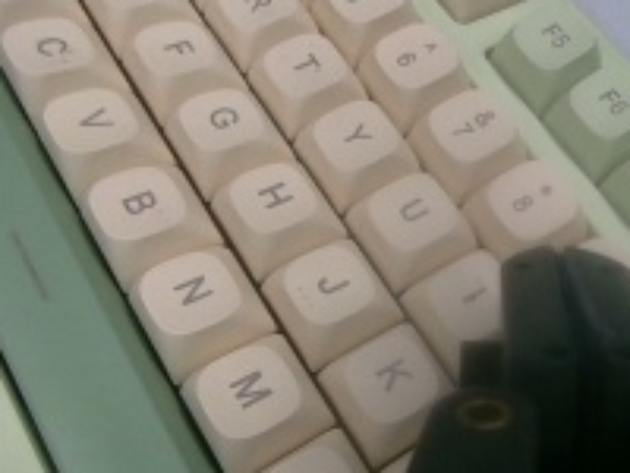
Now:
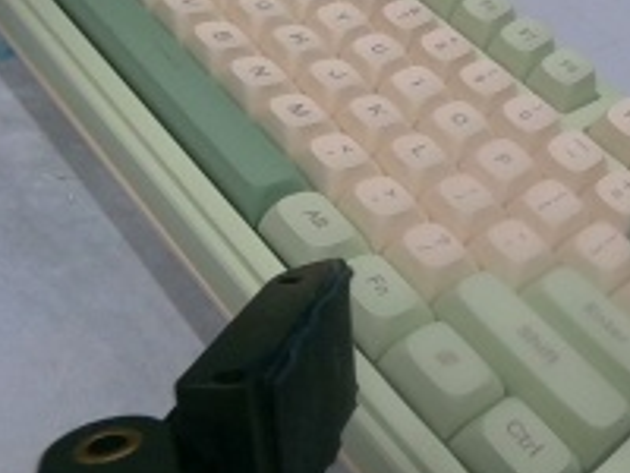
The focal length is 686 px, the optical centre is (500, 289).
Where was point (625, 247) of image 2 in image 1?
out of view
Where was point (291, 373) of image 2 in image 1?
on the gripper
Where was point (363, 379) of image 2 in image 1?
out of view
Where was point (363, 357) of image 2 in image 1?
out of view
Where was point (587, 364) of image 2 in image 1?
out of view
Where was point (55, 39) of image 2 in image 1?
out of view
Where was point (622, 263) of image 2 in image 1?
out of view
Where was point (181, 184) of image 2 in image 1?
out of view
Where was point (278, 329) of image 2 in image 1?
on the gripper
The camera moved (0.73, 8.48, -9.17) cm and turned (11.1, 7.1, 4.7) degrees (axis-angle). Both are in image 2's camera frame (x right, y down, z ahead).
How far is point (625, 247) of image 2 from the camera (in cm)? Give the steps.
In image 1: out of view, so can't triangulate
Depth ≈ 17.7 cm
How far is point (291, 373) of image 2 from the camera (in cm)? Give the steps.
In image 1: it moves with the camera, so can't triangulate
Depth ≈ 7.6 cm
